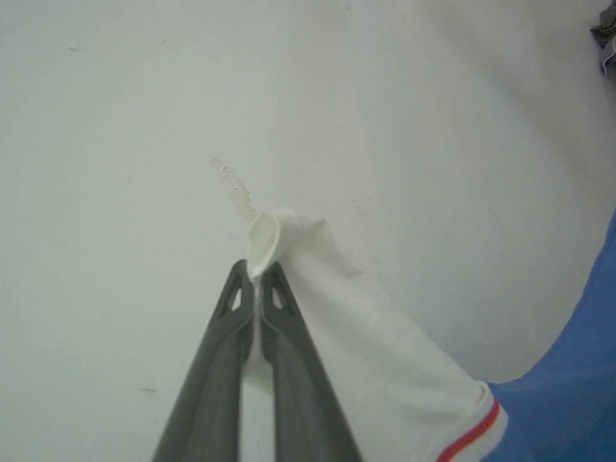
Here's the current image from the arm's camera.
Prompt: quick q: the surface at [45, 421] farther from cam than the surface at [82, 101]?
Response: no

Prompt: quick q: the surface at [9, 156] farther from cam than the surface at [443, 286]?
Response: no

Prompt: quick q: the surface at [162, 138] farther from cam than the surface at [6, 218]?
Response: yes

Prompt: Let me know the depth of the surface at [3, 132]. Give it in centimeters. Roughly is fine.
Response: 29 cm

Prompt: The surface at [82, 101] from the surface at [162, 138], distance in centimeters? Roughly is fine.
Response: 10 cm

